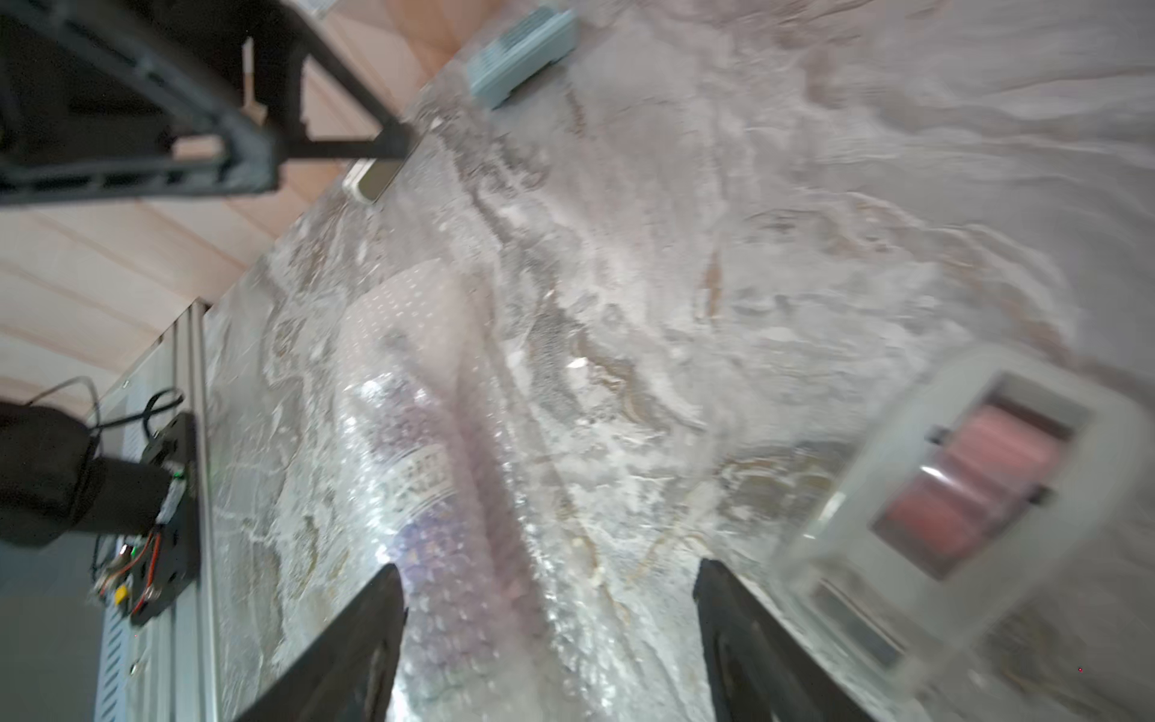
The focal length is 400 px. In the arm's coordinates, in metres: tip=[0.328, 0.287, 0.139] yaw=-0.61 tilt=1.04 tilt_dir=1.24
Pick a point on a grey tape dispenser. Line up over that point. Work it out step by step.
Grey tape dispenser: at (956, 500)
Going straight down, the gripper lands at: (665, 595)
Gap right in the picture ≈ 0.109 m
Gap up in the picture ≈ 0.026 m
Picture right, in the arm's axes = (cos(yaw), sin(yaw)) = (cos(-0.61), sin(-0.61)) = (0.820, -0.573)
Picture up, in the arm's axes = (-sin(yaw), cos(yaw)) = (0.573, 0.820)
Move = gap right × picture right + gap up × picture up = 0.109 × (0.820, -0.573) + 0.026 × (0.573, 0.820) = (0.104, -0.041) m
Goal = tip + move = (0.328, 0.287) + (0.104, -0.041) = (0.432, 0.246) m
Length of the move = √(0.104² + (-0.041)²) = 0.112 m
Lined up to begin with (within 0.02 m)? 0.112 ≥ 0.02, so no
